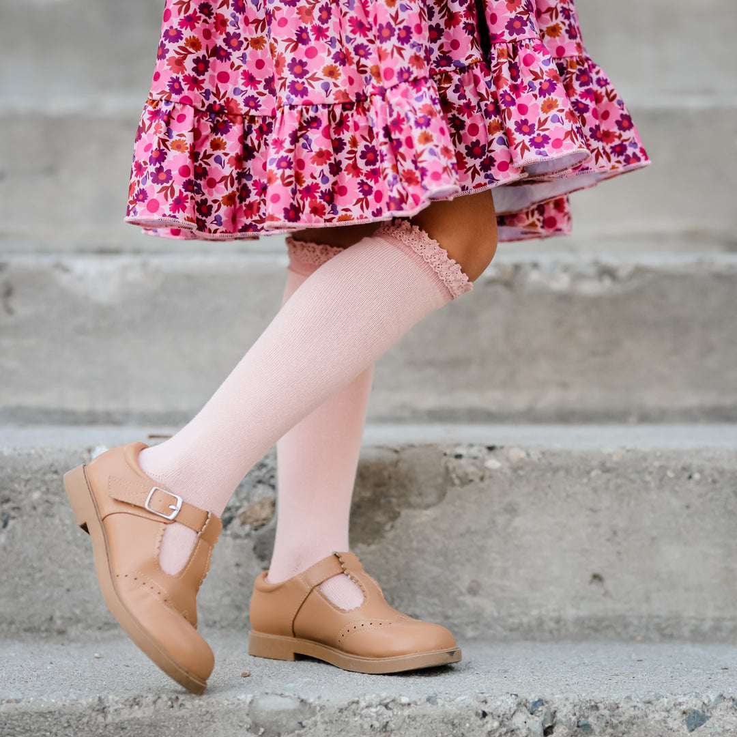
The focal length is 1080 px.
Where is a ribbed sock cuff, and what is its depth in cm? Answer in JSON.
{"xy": [427, 256], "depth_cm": 93.3}
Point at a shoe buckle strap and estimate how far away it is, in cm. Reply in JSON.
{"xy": [165, 506], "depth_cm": 89.7}
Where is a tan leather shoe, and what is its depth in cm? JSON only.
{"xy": [135, 560], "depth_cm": 88.2}
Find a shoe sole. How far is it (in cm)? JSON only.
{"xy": [108, 579], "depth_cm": 88.1}
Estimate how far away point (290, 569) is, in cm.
104.7
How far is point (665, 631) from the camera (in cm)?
111.9
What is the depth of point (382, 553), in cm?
114.8
